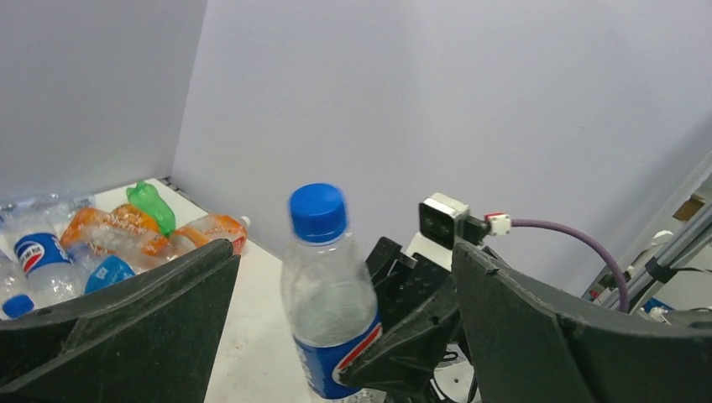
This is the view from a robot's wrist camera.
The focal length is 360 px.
If a scanner read the photo column by column starting from the left, which would it reach first: the squashed orange bottle at 213,227 or the blue-capped bottle at 330,302? Answer in JSON. -> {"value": "the squashed orange bottle"}
Relative to the squashed orange bottle at 213,227, does the blue-capped bottle at 330,302 belong to the foreground or the background of the shot? Answer in JSON. -> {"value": "the foreground"}
Suppose you skip the blue cap at 317,210 except when it is farther from the camera than the squashed orange bottle at 213,227. Do you skip the blue cap at 317,210? Answer in JSON. -> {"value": "yes"}
If the image's left-right axis were reversed, which side of the squashed orange bottle at 213,227 would the blue-capped bottle at 330,302 be on: left or right? Answer in JSON. -> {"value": "left"}
